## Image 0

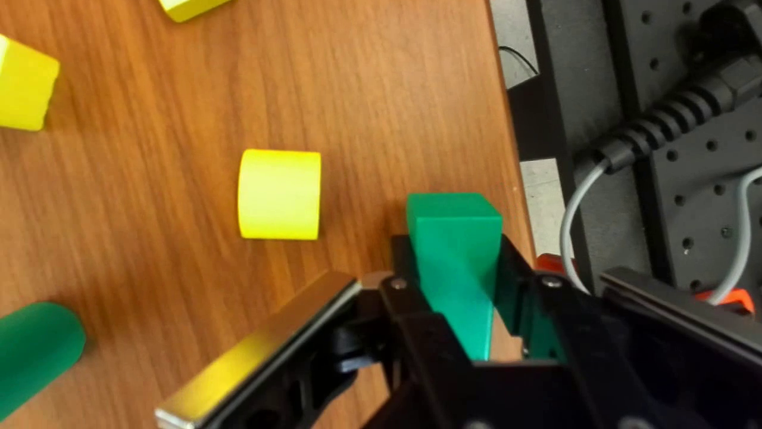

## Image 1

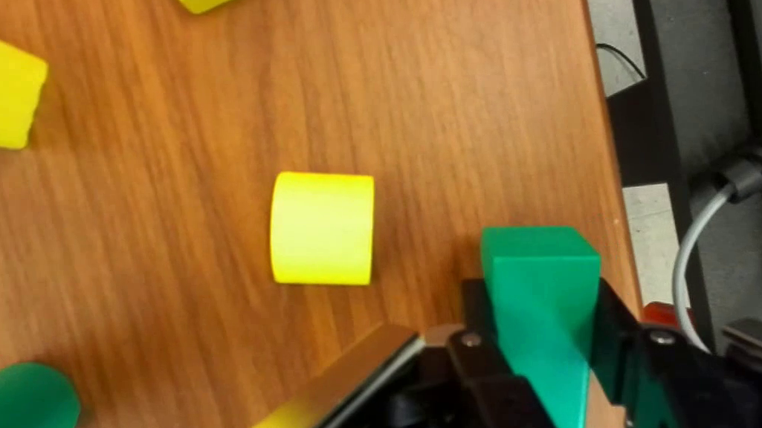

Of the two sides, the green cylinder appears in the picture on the left.
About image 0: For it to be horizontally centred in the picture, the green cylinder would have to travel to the right.
